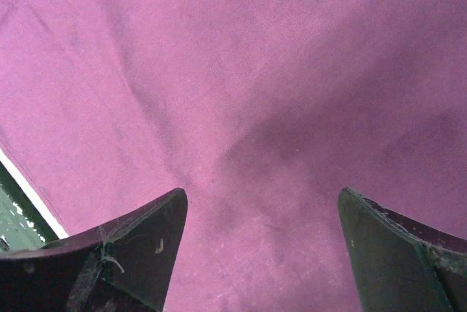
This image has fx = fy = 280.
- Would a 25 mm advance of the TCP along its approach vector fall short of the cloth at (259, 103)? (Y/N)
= Y
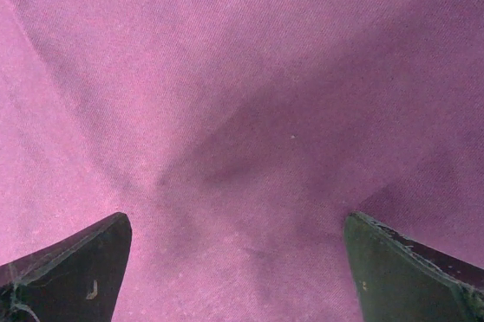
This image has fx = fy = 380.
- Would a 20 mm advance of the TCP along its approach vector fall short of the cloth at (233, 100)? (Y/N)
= Y
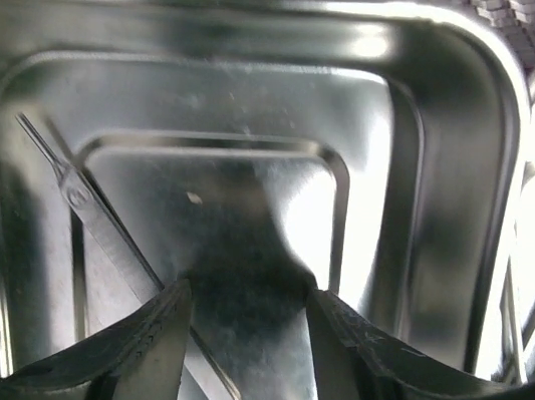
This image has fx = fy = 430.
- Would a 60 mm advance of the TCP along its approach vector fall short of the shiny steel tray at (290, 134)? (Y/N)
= N
